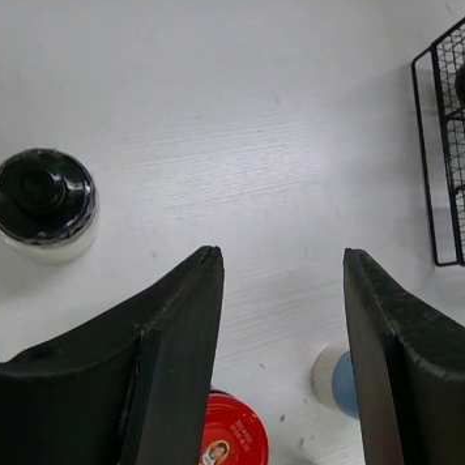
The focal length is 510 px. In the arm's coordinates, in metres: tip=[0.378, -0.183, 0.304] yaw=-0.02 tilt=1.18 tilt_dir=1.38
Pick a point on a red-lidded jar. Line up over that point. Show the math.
Red-lidded jar: at (224, 456)
Where the gripper would land: (160, 309)
Error right in the image ≈ 0.023 m
Error up in the image ≈ -0.086 m
Image right, in the arm's axes = (cos(yaw), sin(yaw)) = (cos(-0.02), sin(-0.02)) = (1.000, -0.020)
Image up, in the arm's axes = (-sin(yaw), cos(yaw)) = (0.020, 1.000)
Move = error right × image right + error up × image up = 0.023 × (1.000, -0.020) + (-0.086) × (0.020, 1.000) = (0.021, -0.086) m
Goal = tip + move = (0.378, -0.183) + (0.021, -0.086) = (0.399, -0.269) m
Length of the move = √(0.021² + (-0.086)²) = 0.089 m
Already lined up (within 0.02 m)? 0.089 ≥ 0.02, so no
